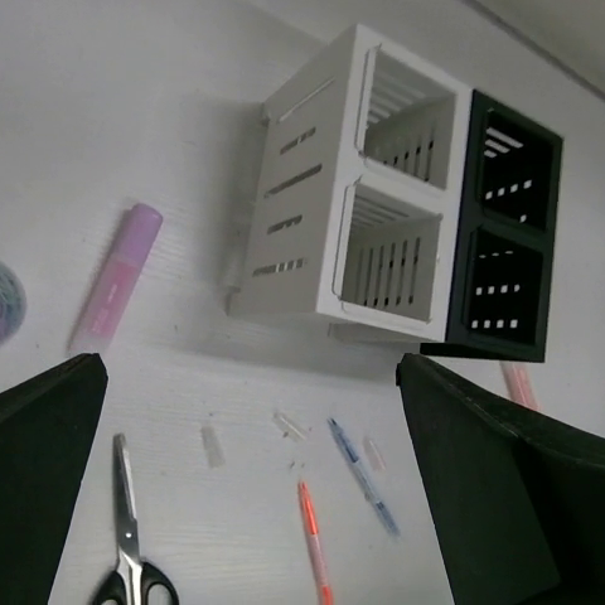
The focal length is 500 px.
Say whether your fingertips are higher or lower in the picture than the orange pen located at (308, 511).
higher
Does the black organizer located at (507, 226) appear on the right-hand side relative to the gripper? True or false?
true
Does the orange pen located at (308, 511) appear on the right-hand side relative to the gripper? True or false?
true
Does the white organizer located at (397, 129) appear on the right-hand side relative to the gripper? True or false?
true
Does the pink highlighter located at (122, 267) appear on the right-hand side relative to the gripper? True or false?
false
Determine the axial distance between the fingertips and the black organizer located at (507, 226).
19.6 centimeters
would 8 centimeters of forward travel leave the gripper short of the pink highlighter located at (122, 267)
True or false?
true
